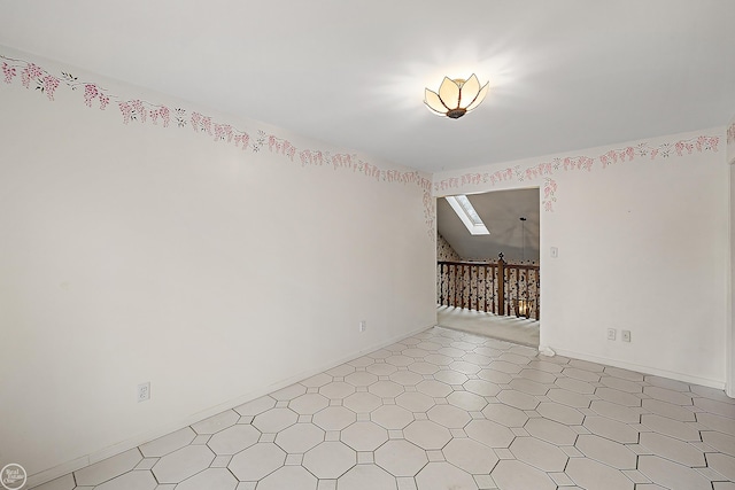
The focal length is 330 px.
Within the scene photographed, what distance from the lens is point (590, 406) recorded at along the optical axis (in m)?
2.59

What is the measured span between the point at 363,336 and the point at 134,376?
2.20 meters

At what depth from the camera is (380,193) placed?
13.0 feet

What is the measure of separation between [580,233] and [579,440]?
2.22 m

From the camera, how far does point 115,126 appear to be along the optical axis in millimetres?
2055

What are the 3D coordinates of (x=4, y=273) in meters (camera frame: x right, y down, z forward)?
(-1.87, 0.15, 1.70)

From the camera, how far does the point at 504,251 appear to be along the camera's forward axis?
7.17 meters

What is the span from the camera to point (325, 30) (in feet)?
5.12

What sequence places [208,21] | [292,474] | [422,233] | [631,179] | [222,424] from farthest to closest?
[422,233]
[631,179]
[222,424]
[292,474]
[208,21]

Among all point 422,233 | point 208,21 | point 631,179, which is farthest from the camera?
point 422,233

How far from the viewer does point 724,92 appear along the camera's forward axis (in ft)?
7.23

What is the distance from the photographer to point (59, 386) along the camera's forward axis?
185 cm

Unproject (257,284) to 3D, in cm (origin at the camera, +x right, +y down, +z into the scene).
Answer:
(-92, 33, 276)

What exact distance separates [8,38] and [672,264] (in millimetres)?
5028

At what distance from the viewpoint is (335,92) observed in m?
2.20

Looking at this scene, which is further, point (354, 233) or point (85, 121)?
point (354, 233)

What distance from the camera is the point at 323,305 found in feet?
10.8

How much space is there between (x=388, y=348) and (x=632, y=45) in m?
3.43

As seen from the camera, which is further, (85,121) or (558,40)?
(85,121)

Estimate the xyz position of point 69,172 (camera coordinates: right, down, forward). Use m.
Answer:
(-1.71, -0.41, 1.89)

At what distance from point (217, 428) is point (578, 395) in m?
2.87

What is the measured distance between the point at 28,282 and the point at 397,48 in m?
2.32

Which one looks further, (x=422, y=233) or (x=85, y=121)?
(x=422, y=233)
